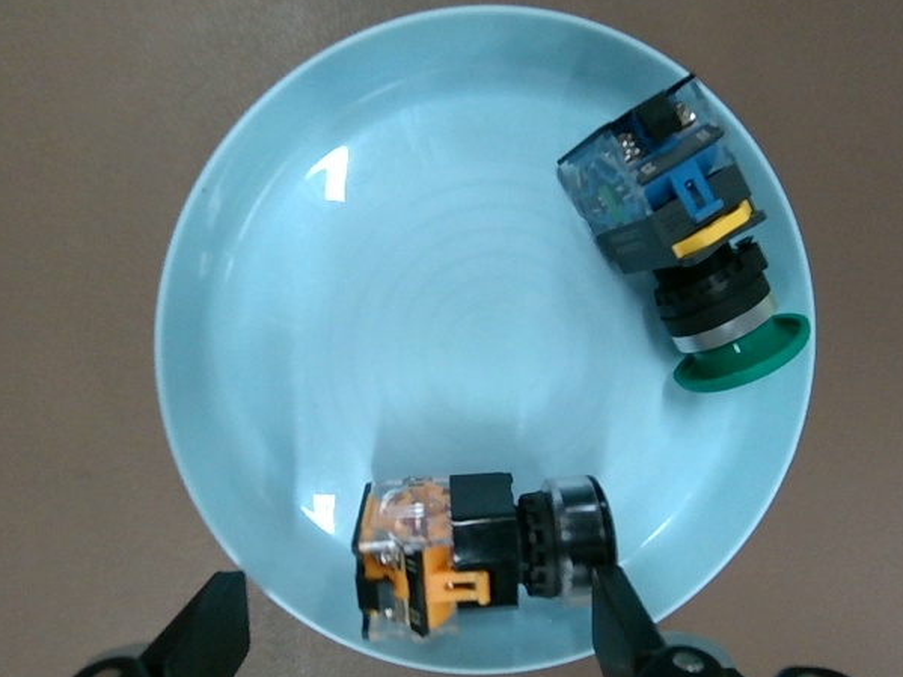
If the end effector wanted to touch the blue dish at (471, 294), how should it shift along each of its own axes (millimeters)?
14 to the right; 81 up; 19 forward
Is the switch at (471, 555) sitting left or right of the fingertips?
right
in gripper-cam coordinates, is the switch at (471, 555) an up move or a down move?
up
